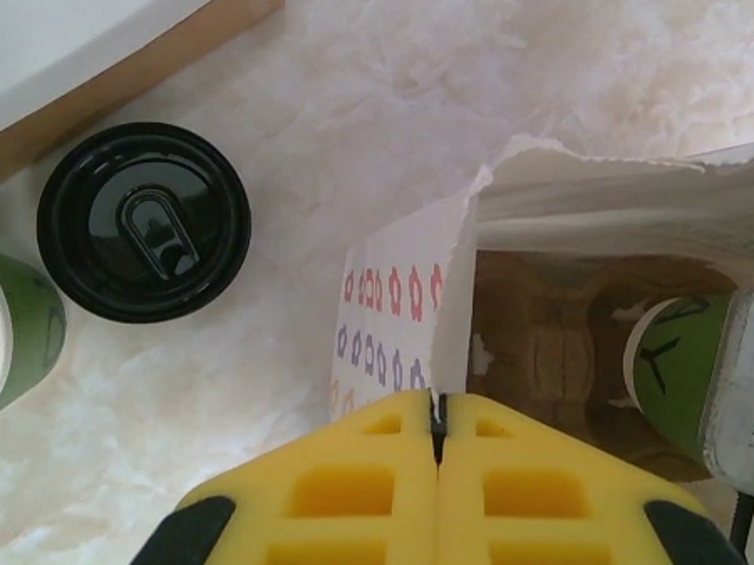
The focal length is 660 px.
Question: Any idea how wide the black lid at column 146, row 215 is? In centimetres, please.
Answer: 9.0

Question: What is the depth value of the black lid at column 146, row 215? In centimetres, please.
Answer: 30.9

